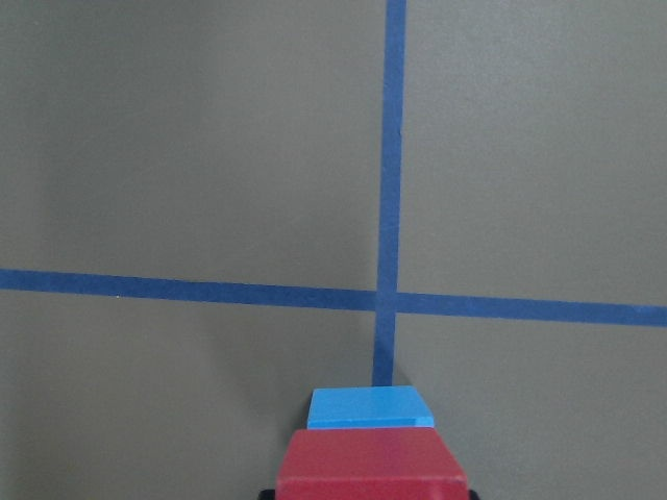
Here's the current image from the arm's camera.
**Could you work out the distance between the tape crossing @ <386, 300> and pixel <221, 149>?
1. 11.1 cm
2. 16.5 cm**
1. 11.1 cm

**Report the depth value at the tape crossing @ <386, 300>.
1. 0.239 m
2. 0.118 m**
1. 0.239 m

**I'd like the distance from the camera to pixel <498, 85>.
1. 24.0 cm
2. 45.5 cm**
1. 24.0 cm

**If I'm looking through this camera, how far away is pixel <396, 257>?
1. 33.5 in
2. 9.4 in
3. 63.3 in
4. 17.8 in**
2. 9.4 in

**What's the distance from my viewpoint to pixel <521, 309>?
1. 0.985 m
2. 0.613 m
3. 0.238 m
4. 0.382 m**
3. 0.238 m

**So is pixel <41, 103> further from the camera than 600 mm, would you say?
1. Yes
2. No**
2. No

